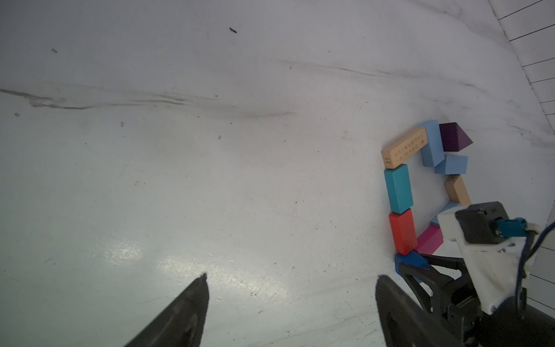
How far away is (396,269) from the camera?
299 millimetres

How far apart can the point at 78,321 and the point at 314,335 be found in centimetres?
24.4

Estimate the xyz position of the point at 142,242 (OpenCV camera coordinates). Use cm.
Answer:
(-12.0, 5.6, 16.7)

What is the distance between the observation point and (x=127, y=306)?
0.167 m

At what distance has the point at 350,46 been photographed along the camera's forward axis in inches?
9.02

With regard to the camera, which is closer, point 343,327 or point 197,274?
point 197,274

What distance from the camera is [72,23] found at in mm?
135

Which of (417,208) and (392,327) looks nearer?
(392,327)

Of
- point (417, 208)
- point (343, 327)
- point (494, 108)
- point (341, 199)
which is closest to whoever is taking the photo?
point (341, 199)

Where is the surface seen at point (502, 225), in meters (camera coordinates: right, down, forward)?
(0.191, 0.043, 0.170)

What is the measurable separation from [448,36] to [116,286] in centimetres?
50.4

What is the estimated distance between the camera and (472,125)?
0.351m

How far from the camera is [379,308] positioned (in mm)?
88

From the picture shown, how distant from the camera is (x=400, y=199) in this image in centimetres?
27.1

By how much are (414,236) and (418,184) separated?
75 mm

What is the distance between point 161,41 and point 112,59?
1.48 inches

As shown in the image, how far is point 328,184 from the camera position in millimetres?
238
